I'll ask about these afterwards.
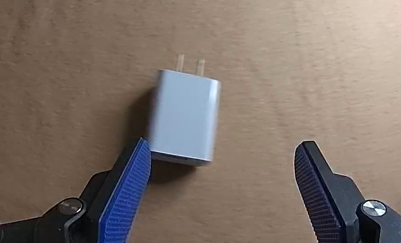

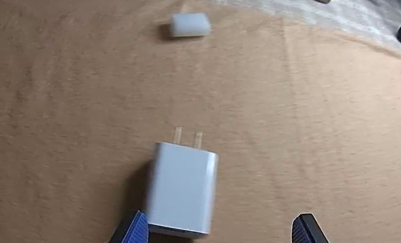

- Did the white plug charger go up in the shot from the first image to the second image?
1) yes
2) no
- 2
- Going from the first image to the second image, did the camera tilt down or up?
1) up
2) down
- 1
